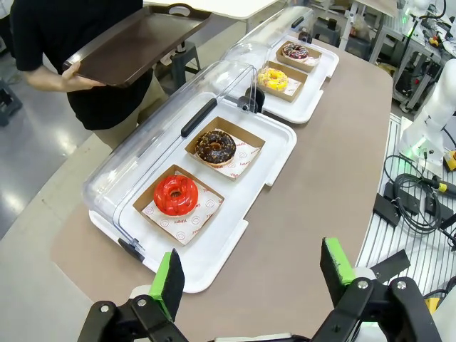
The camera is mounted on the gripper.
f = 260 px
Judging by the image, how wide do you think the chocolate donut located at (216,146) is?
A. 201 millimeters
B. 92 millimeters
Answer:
B
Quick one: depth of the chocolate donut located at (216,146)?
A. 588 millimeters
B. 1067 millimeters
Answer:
A
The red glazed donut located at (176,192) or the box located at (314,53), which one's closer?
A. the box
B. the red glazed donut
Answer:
B
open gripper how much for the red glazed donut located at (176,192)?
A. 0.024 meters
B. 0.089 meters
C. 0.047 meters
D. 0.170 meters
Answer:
B
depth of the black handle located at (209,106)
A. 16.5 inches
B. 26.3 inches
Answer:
A
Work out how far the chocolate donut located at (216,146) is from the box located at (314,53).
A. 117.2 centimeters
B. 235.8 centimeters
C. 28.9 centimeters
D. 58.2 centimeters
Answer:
D
